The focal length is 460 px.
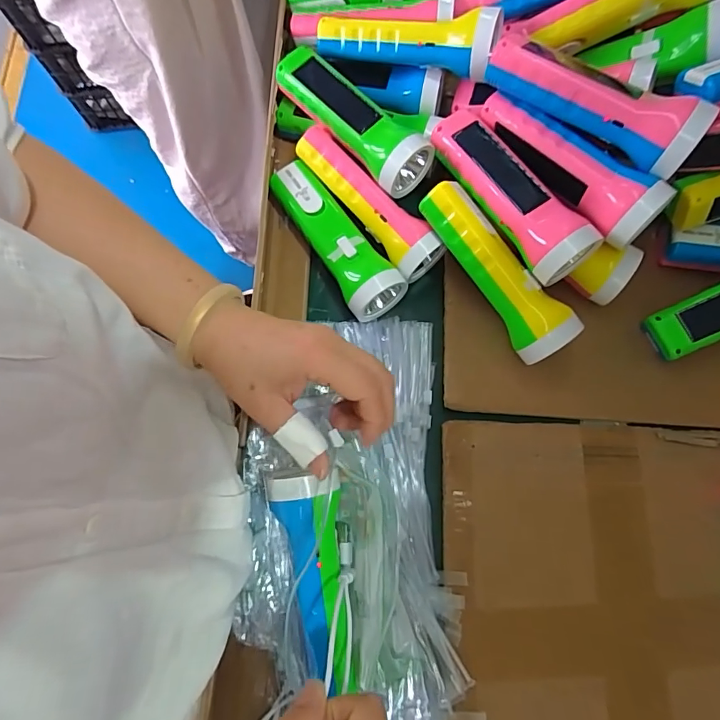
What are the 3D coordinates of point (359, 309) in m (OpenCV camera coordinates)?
(-0.001, -0.044, 0.398)

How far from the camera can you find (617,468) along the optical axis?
1.260ft

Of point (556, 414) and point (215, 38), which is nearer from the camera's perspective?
point (556, 414)

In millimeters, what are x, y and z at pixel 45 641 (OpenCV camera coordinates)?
(-125, 112, 182)

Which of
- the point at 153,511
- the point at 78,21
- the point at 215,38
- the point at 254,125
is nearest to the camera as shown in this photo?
the point at 153,511

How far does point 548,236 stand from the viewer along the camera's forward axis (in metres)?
0.36

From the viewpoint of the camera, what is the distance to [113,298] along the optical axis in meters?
0.28

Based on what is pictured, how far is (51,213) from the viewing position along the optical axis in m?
0.30

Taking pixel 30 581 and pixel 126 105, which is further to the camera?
pixel 126 105

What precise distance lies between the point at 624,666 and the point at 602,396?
0.676 feet

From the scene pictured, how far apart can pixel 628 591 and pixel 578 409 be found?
0.476ft

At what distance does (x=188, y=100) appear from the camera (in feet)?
2.19

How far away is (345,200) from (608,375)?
0.910 ft

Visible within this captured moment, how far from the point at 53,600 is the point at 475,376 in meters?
0.31

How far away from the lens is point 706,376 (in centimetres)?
40.8

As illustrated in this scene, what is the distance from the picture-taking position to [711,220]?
390 mm

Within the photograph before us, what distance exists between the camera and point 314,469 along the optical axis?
28.6 cm

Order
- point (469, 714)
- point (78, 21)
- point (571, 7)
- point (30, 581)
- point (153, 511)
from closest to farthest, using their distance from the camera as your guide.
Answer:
point (30, 581), point (153, 511), point (469, 714), point (571, 7), point (78, 21)

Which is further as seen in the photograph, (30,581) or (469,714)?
(469,714)

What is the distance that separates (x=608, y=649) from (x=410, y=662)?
153 mm

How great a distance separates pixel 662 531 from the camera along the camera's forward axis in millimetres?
374

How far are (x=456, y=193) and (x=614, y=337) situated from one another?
0.615 ft

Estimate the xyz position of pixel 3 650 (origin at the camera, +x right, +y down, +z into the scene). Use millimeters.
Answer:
(-131, 107, 168)
